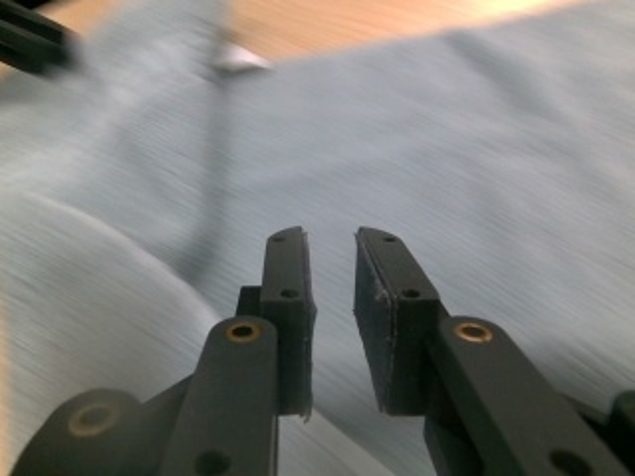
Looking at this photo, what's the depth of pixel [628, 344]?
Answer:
15.3 cm.
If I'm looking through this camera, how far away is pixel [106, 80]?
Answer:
31.5 cm.
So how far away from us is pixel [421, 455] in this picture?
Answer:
14.0 cm.
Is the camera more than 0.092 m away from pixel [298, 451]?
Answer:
Yes.
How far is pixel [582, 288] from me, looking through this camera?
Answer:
16.8 cm.
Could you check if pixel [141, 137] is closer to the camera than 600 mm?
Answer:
Yes.
